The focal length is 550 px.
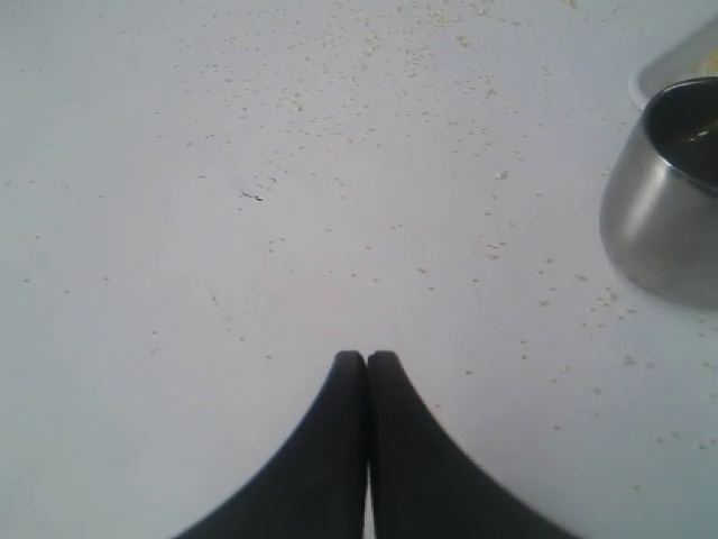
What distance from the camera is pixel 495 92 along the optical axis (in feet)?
1.20

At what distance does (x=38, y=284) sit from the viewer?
0.987 feet

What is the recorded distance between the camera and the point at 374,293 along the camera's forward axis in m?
0.28

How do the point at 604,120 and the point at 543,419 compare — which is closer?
the point at 543,419

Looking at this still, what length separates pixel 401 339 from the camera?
0.845 feet

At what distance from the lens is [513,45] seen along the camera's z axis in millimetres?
399

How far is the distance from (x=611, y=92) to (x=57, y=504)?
0.37 meters

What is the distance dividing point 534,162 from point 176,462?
24.3cm

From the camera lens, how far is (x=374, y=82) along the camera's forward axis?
38.7 cm

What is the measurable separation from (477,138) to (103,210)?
0.23 m

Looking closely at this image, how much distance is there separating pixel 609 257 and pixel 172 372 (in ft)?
0.69

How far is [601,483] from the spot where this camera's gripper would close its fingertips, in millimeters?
140

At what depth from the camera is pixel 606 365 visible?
0.24 m

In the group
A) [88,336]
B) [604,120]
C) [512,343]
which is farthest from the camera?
[604,120]

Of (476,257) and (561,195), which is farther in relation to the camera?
(561,195)

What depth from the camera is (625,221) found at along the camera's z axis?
0.24 meters

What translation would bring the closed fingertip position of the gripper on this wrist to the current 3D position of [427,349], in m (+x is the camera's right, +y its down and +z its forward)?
(0.031, 0.016, 0.133)

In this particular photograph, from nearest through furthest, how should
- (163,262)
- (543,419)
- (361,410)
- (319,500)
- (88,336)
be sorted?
(319,500) → (361,410) → (543,419) → (88,336) → (163,262)

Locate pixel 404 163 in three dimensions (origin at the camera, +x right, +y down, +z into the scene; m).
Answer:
(0.028, -0.049, 0.333)

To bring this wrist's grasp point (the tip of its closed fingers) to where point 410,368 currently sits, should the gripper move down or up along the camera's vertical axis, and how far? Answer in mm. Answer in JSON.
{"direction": "down", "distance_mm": 24}

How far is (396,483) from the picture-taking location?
0.231ft

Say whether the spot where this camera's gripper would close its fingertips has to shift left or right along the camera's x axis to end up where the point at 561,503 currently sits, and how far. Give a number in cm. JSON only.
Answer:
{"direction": "right", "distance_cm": 7.4}

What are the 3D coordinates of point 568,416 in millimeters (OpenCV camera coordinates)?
(86, 70, 227)

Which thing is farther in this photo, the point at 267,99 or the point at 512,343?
the point at 267,99

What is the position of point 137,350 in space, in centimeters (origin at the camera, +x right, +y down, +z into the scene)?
(-10.6, 5.1, 26.8)

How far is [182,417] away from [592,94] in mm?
305

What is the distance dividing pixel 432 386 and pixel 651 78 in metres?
0.25
